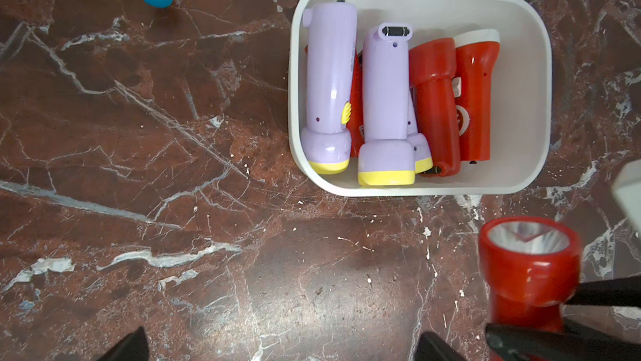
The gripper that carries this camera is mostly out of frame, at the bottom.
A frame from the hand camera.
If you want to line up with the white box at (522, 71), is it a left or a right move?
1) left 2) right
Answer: 2)
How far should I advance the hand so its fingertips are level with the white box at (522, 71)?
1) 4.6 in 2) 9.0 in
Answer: 2)
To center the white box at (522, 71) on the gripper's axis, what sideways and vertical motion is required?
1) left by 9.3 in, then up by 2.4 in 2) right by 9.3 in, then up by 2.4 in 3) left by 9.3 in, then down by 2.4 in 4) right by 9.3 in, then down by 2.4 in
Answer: 2)
